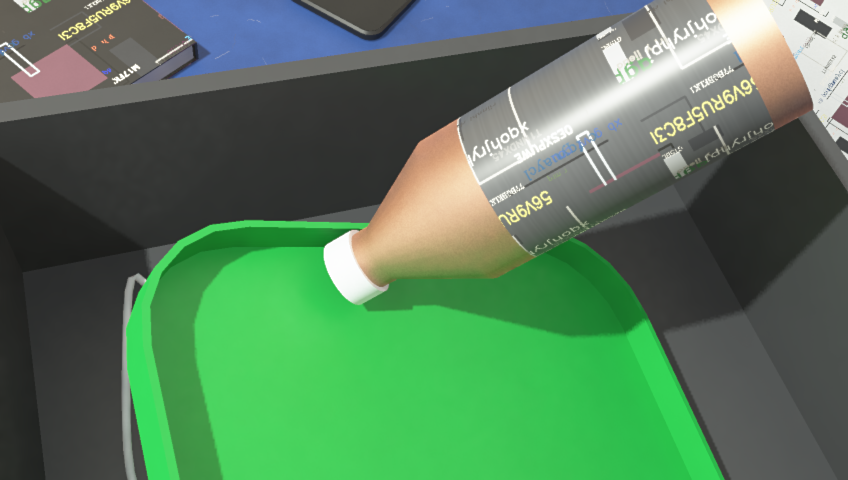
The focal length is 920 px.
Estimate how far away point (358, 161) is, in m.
0.495
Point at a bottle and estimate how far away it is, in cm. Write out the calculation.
Pixel: (578, 144)
Edge pixels: (328, 270), (779, 30)
Size in pixels = √((779 - 328)² + (270 - 30)²) = 511 px
Physical size ≈ 19.6 cm
Distance from the camera = focal length · physical size / size in pixels = 920 · 19.6 / 511 = 35.3 cm
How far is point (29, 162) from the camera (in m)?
0.417
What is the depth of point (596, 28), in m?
0.469
